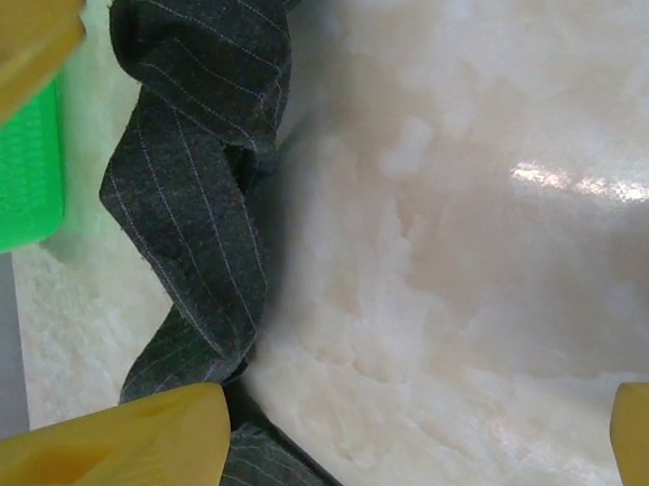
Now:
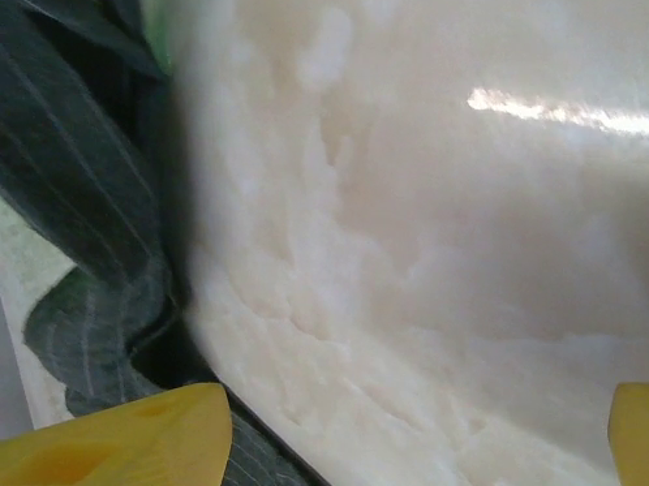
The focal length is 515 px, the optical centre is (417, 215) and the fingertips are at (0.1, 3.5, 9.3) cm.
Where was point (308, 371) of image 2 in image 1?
[366, 411]
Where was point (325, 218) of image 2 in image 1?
[395, 279]
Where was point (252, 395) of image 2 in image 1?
[305, 435]
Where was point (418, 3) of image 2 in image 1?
[488, 121]
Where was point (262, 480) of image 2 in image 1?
out of view
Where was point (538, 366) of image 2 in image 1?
[578, 400]
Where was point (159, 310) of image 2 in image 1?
[236, 366]
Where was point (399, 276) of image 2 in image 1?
[460, 327]
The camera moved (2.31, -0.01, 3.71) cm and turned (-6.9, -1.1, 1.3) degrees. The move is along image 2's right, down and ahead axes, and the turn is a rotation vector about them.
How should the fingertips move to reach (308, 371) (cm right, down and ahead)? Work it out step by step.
Same point in image 1: (366, 411)
Lens distortion: small
Without the rotation = (366, 411) rotated by (6.9, 1.1, -1.3) degrees = (381, 343)
Shift in x = 381 − 308 = 73 px
Pixels from centre = 381 − 417 = -36 px
Depth = (focal length × move right − pixels from centre × move ahead) ÷ shift = (515 × 2.31 − (-36) × 3.71) ÷ 73 = (1189.65 − (-133.56)) ÷ 73 = 1323.21 ÷ 73 = 18.1 cm
Right of the camera = (x − centre x) × depth ÷ focal length = (308 − 417) × 18.1 ÷ 515 = -3.8 cm
Down from the camera = (y − centre y) × depth ÷ focal length = (371 − 215) × 18.1 ÷ 515 = 5.5 cm
From the fingertips = (right, down, depth) − fingertips = (-3.8, 5.5, 18.1) − (0.1, 3.5, 9.3) = (-3.9, 2.0, 8.8) cm
Between the fingers? no
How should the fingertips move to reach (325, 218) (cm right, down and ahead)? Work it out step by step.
Same point in image 1: (395, 279)
Lens distortion: small
Without the rotation = (395, 279) rotated by (6.9, 1.1, -1.3) degrees = (406, 217)
Shift in x = 406 − 325 = 81 px
Pixels from centre = 406 − 417 = -11 px
Depth = (focal length × move right − pixels from centre × move ahead) ÷ shift = (515 × 2.31 − (-11) × 3.71) ÷ 81 = (1189.65 − (-40.81)) ÷ 81 = 1230.46 ÷ 81 = 15.2 cm
Right of the camera = (x − centre x) × depth ÷ focal length = (325 − 417) × 15.2 ÷ 515 = -2.7 cm
Down from the camera = (y − centre y) × depth ÷ focal length = (218 − 215) × 15.2 ÷ 515 = 0.1 cm
From the fingertips = (right, down, depth) − fingertips = (-2.7, 0.1, 15.2) − (0.1, 3.5, 9.3) = (-2.8, -3.4, 5.9) cm
Between the fingers? no
